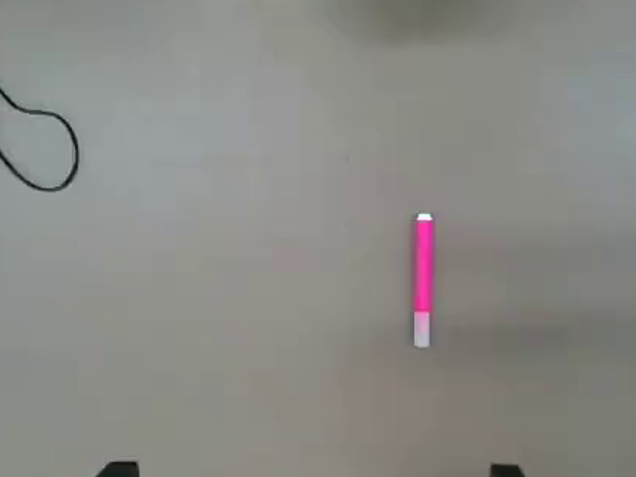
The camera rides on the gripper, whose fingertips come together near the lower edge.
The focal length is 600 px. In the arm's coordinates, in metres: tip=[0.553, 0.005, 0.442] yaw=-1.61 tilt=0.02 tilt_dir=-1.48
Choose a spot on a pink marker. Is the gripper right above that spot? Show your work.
Pink marker: pixel (422, 282)
Spot straight below the gripper: (341, 276)
Offset right in the picture ≈ 0.080 m
Offset up in the picture ≈ -0.005 m
Picture right, in the arm's axes = (cos(yaw), sin(yaw)) = (cos(-1.61), sin(-1.61)) = (-0.039, -0.999)
Picture up, in the arm's axes = (-sin(yaw), cos(yaw)) = (0.999, -0.039)
Move = offset right × picture right + offset up × picture up = 0.080 × (-0.039, -0.999) + (-0.005) × (0.999, -0.039) = (-0.008, -0.080) m
Goal = tip + move = (0.553, 0.005) + (-0.008, -0.080) = (0.545, -0.075) m
Length of the move = √((-0.008)² + (-0.080)²) = 0.080 m
Lined up (within 0.02 m)? 0.080 ≥ 0.02, so no
